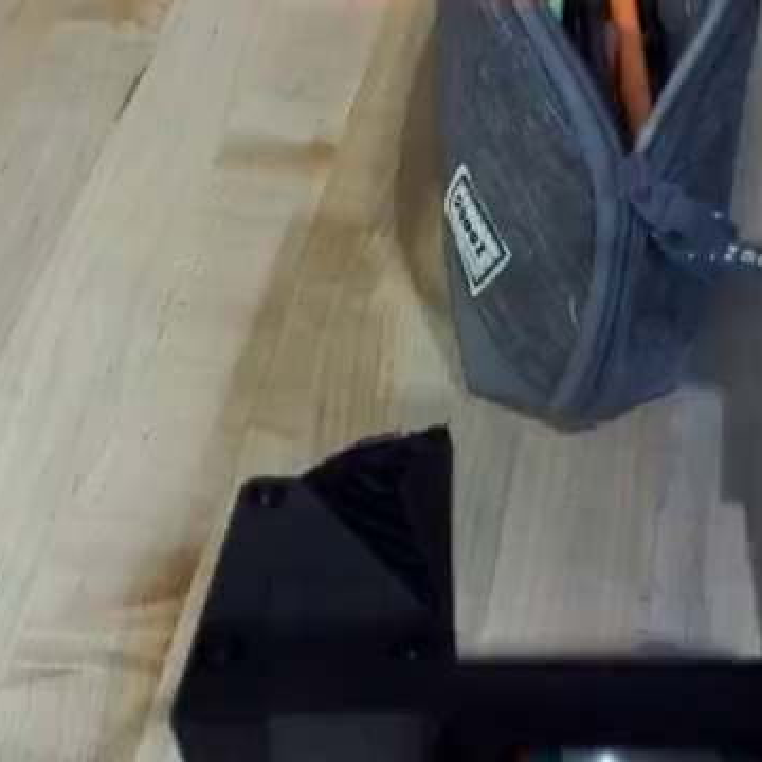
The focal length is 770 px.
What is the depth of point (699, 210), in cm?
19.9
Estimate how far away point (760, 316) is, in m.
0.28
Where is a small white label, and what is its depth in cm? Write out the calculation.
Pixel: (483, 250)
Edges: (457, 171), (493, 280)
Apparent size = √((493 − 457)² + (280 − 171)²) = 115 px
True size ≈ 3.7 cm
Distance from the camera = focal length × true size / apparent size = 770 × 3.7 / 115 = 24.8 cm
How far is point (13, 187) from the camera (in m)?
0.30
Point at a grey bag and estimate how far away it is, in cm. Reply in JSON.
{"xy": [595, 246], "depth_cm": 19.8}
